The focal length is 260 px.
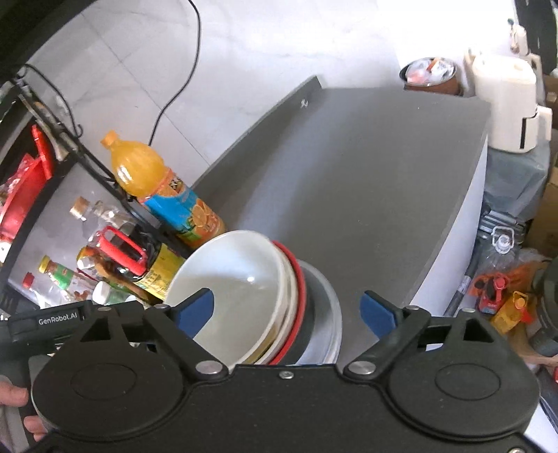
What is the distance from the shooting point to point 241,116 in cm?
61.5

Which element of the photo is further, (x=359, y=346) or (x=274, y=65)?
(x=274, y=65)

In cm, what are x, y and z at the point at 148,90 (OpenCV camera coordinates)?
(-30.4, -30.4, 44.7)

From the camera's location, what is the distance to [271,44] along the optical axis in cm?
57.8

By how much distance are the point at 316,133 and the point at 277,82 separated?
0.23 meters

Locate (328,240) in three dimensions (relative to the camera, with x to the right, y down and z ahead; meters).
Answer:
(0.058, 0.016, 0.356)

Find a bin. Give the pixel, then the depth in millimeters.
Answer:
[429, 75], 709 millimeters

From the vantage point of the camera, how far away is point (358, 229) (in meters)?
0.34

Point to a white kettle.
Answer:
[505,104]

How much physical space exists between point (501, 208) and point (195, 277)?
92.2 centimetres

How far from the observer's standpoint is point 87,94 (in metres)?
0.36

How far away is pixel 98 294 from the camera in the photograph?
1.141 ft

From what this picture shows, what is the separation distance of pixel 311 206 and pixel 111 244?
0.33 meters

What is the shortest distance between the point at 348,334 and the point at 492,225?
2.643 feet

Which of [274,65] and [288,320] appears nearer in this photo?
[288,320]

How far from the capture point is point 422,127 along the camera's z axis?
1.318 feet

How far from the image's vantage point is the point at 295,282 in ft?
0.68

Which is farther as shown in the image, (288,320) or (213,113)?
(213,113)

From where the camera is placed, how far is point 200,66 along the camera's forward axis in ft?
1.63
